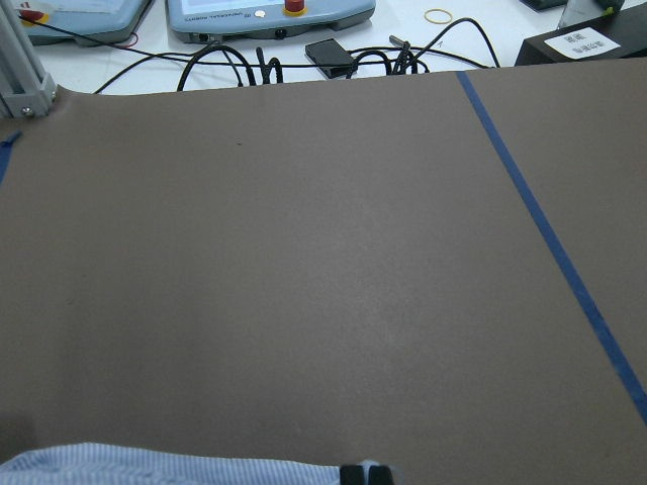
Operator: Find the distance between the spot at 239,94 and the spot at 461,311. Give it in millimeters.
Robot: approximately 278 millimeters
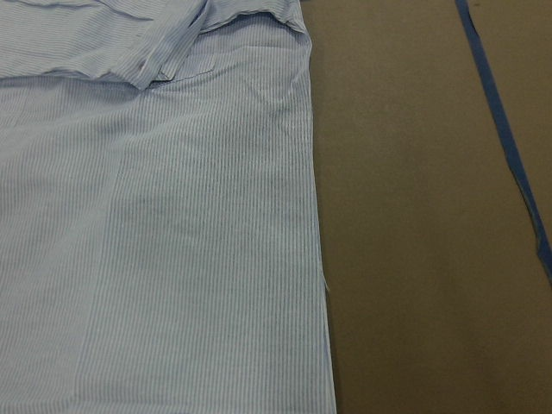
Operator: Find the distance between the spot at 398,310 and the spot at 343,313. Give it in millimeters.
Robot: approximately 35 millimeters
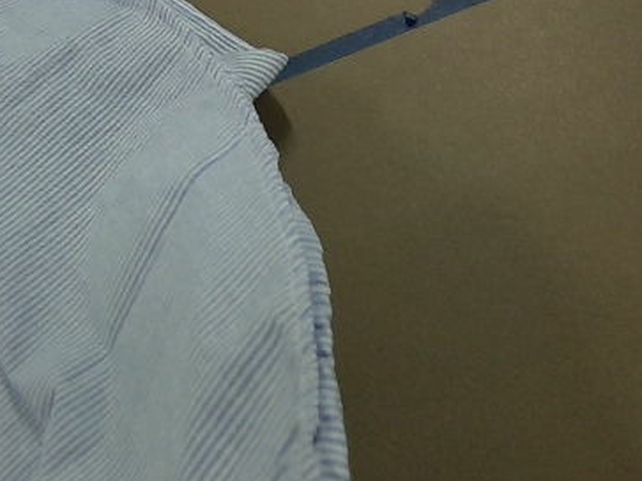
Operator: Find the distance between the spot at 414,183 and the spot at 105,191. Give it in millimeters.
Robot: approximately 111 millimeters
